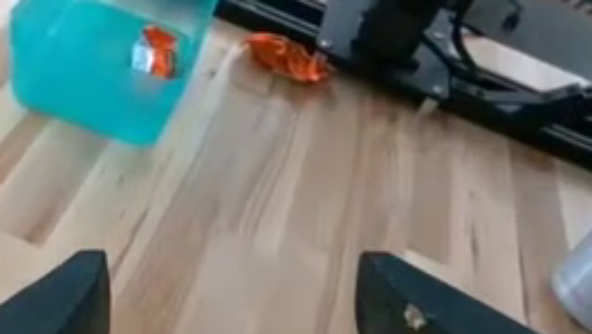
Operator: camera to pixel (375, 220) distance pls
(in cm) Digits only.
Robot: 54.6
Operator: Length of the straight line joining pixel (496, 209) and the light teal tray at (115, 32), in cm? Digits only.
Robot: 34.4
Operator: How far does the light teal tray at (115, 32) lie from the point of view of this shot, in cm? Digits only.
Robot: 59.8
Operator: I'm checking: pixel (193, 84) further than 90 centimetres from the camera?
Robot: No
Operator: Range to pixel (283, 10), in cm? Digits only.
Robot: 71.3
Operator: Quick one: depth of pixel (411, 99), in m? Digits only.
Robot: 0.689
